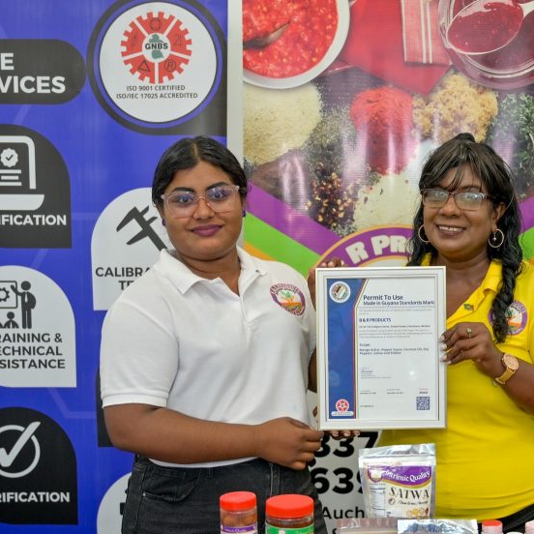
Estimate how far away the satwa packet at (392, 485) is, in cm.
151.4
